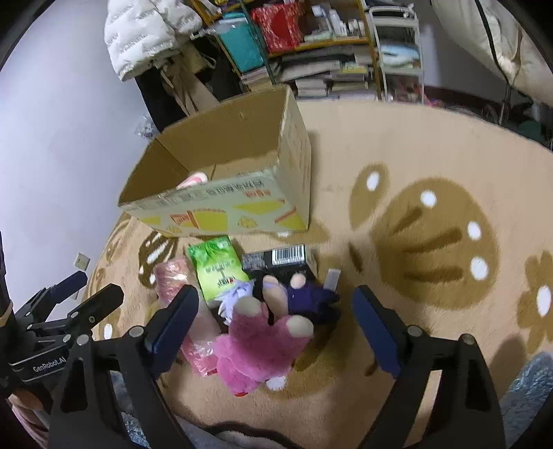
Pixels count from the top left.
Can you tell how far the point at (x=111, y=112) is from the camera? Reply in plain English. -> About 82.8cm from the camera.
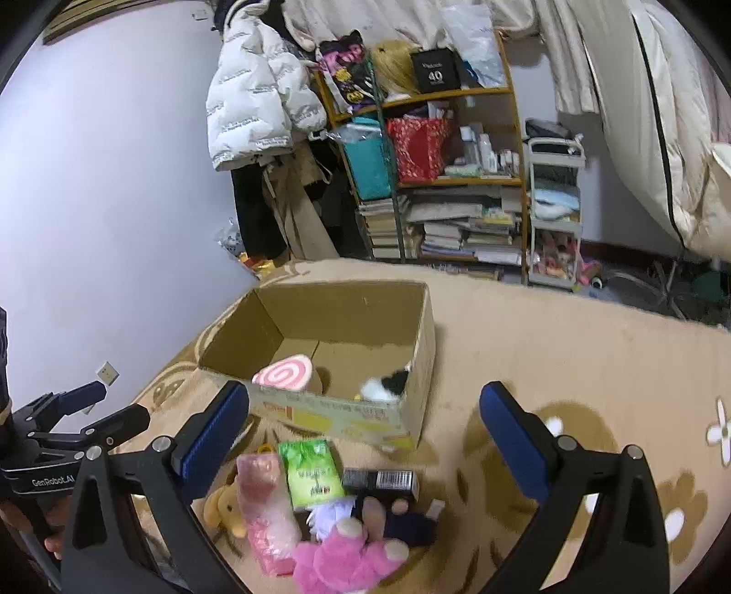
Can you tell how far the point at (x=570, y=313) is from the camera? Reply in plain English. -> About 34.0cm from the camera.
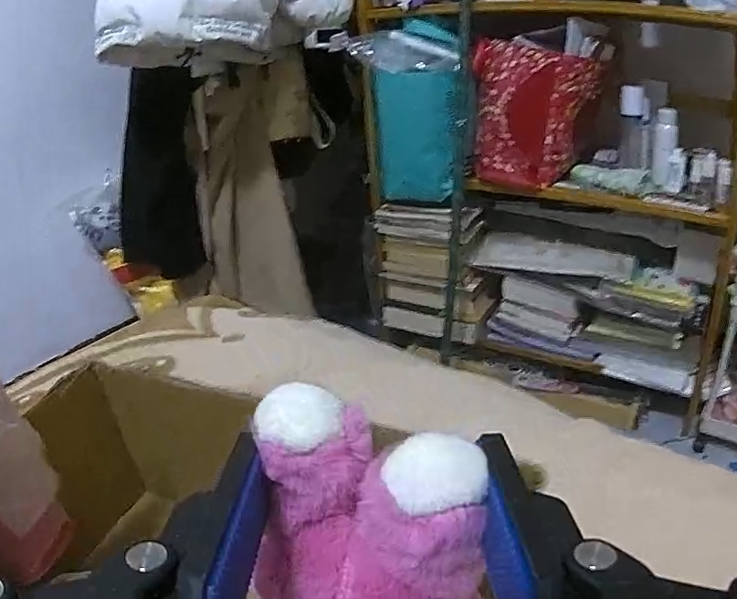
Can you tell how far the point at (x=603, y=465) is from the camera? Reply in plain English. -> About 35.6cm from the camera.
